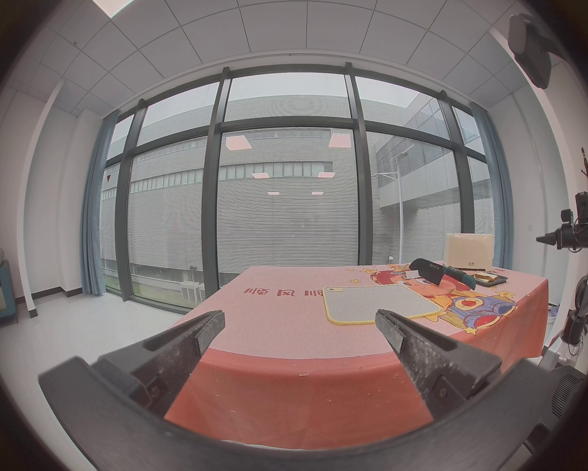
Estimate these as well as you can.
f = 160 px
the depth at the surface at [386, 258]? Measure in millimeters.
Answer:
roughly 1480 millimeters
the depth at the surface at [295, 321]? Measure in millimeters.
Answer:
roughly 299 millimeters
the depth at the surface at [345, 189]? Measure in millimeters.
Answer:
roughly 1509 millimeters
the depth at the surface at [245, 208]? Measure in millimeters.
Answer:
roughly 1548 millimeters
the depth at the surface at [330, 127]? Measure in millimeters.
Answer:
roughly 1462 millimeters
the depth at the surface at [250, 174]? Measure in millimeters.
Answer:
roughly 1532 millimeters
